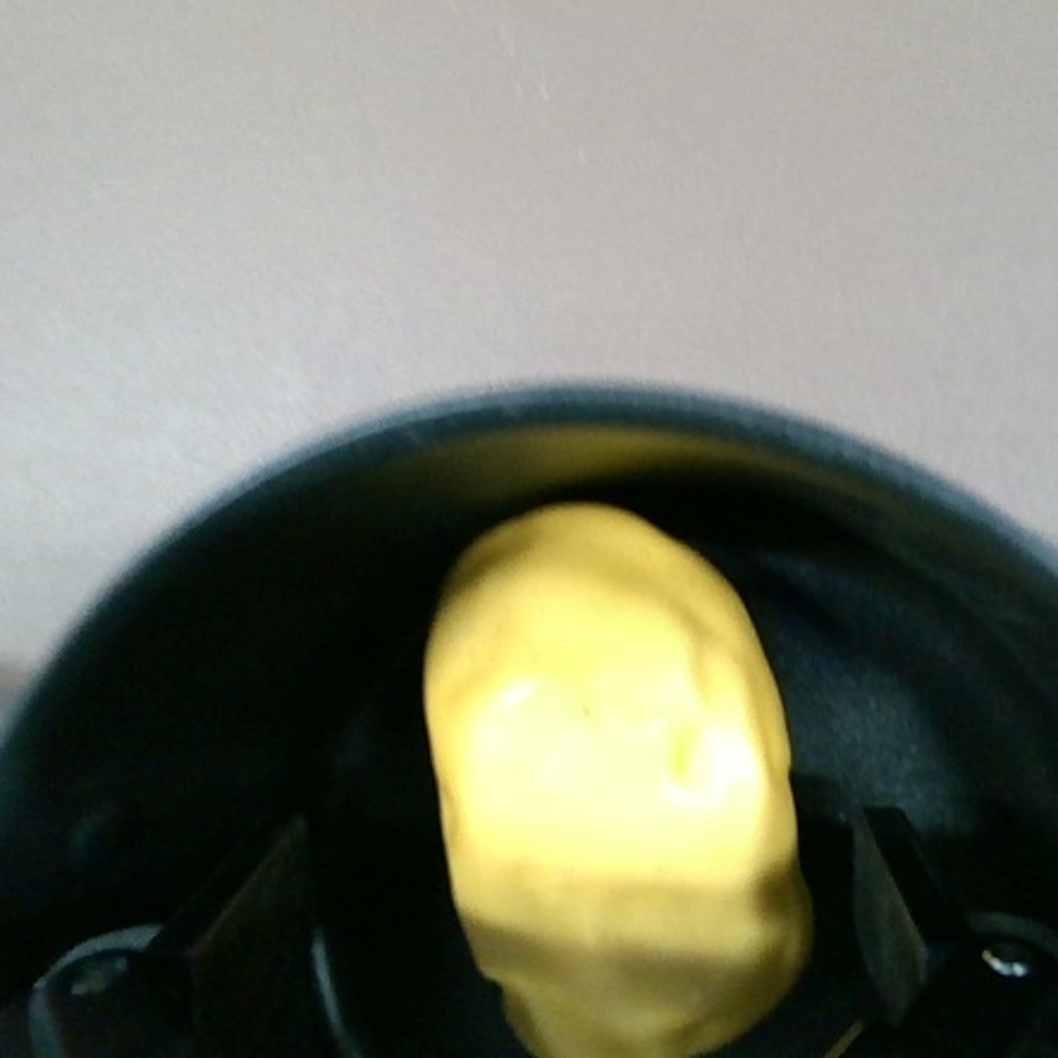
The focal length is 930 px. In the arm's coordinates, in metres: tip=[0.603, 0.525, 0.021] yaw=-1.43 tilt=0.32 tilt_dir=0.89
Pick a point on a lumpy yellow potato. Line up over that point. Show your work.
Lumpy yellow potato: pixel (605, 710)
Spot straight below the gripper: (585, 829)
Error right in the picture ≈ 0.012 m
Error up in the picture ≈ 0.023 m
Picture right, in the arm's axes = (cos(yaw), sin(yaw)) = (cos(-1.43), sin(-1.43)) = (0.140, -0.990)
Picture up, in the arm's axes = (-sin(yaw), cos(yaw)) = (0.990, 0.140)
Move = error right * picture right + error up * picture up = 0.012 * (0.140, -0.990) + 0.023 * (0.990, 0.140) = (0.024, -0.009) m
New position = tip + move = (0.603, 0.525) + (0.024, -0.009) = (0.627, 0.516) m
Length of the move = sqrt(0.024^2 + (-0.009)^2) = 0.026 m
Lined up before moving (within 0.02 m)? 0.026 >= 0.02, so no
